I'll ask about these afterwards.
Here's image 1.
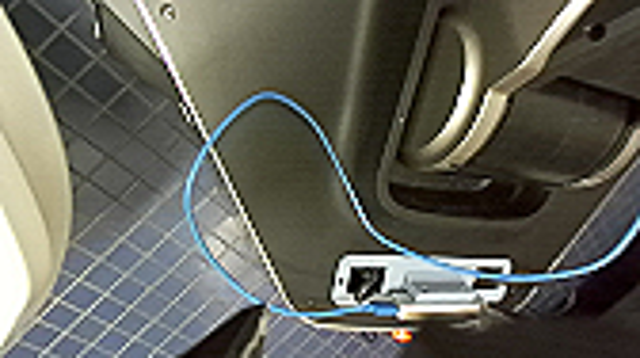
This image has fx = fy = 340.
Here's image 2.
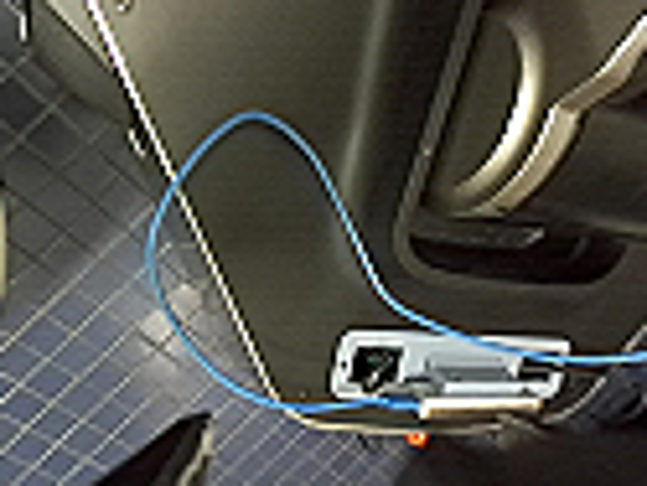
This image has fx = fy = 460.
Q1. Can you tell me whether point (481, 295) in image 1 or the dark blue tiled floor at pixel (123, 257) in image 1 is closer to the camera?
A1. point (481, 295) in image 1

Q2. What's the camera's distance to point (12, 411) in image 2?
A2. 597 mm

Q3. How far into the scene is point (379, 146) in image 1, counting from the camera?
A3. 280 mm

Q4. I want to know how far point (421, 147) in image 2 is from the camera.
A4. 280 mm

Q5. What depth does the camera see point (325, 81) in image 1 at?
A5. 278 mm

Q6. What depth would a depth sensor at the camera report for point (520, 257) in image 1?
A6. 401 mm

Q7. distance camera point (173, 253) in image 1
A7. 631 mm

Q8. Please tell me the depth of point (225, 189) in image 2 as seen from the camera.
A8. 276 mm

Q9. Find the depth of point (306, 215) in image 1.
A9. 303 mm

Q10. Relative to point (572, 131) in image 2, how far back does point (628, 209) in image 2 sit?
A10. 49 mm

